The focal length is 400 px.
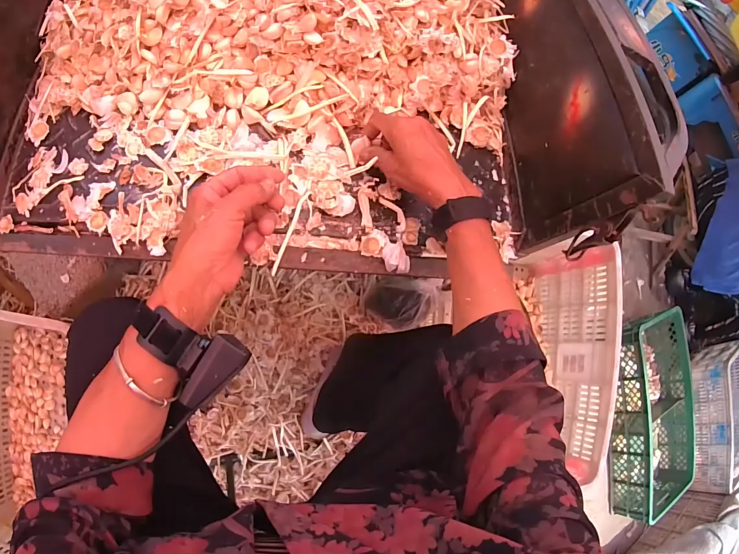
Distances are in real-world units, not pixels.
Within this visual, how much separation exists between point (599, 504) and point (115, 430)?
117.5cm

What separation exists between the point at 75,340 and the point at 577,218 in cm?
50.7

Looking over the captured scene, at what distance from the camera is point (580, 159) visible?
36.5 cm

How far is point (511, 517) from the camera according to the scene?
0.227m

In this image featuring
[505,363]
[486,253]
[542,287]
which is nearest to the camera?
[505,363]

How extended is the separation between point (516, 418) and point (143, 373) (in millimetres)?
297

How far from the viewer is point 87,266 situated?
1.643ft

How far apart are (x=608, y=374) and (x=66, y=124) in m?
0.913

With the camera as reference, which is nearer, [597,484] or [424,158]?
[424,158]

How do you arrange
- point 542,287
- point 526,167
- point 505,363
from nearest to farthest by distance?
point 505,363
point 526,167
point 542,287

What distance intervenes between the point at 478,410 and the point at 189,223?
280mm

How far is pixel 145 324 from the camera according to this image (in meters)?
0.267

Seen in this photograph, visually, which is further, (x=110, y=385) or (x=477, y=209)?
(x=477, y=209)

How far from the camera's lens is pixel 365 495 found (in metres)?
0.356

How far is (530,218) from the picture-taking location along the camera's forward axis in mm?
450

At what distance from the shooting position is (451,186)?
35.9 centimetres

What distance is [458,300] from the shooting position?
36.3cm

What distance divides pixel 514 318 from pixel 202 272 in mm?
259

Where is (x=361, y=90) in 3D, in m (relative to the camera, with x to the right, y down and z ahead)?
(-0.006, -0.216, 0.430)

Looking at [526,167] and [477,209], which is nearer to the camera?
[477,209]

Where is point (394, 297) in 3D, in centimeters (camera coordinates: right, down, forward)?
(4.2, 3.4, 66.7)

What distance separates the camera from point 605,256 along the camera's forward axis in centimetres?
69.5

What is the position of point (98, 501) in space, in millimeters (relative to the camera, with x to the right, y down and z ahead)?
(-196, 169, 212)
